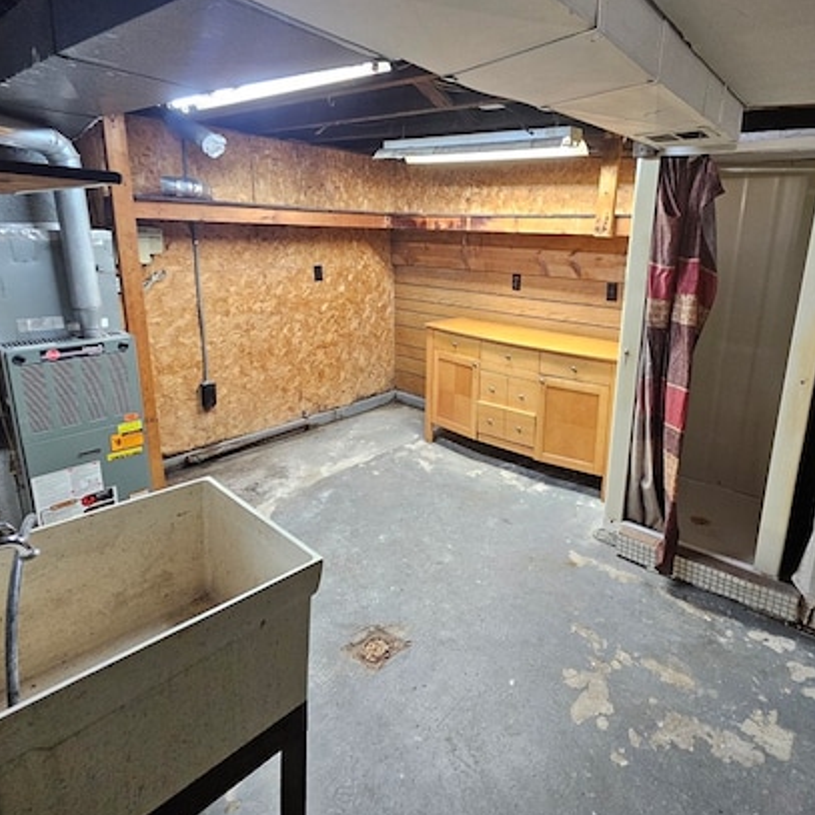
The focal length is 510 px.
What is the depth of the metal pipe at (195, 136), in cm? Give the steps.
Edges: (162, 114), (226, 150)
Actual span ≈ 43.0 cm
Apparent span = √((226 - 162)² + (150 - 114)²) = 73 px
Depth = focal length × actual span / apparent span = 510 × 43.0 / 73 = 300.4 cm
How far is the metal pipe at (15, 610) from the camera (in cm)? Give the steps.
Edges: (27, 514), (8, 706)
Actual span ≈ 31.9 cm
Apparent span = √((27 - 8)² + (706 - 514)²) = 193 px
Depth = focal length × actual span / apparent span = 510 × 31.9 / 193 = 84.3 cm
